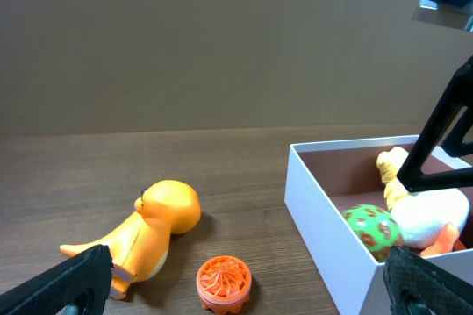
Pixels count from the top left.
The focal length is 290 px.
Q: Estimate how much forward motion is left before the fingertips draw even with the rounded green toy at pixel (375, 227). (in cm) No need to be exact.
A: about 15 cm
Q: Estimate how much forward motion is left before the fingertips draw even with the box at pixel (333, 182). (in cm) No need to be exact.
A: about 28 cm
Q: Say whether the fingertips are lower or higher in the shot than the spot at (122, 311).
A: higher
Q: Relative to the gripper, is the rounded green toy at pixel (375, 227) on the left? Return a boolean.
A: false
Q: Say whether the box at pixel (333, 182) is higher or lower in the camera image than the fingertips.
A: higher
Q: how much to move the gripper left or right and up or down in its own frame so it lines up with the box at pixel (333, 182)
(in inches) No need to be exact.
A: 5 in to the right, 5 in down
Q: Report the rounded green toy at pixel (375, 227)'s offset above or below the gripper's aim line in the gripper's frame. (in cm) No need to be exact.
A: 11 cm down
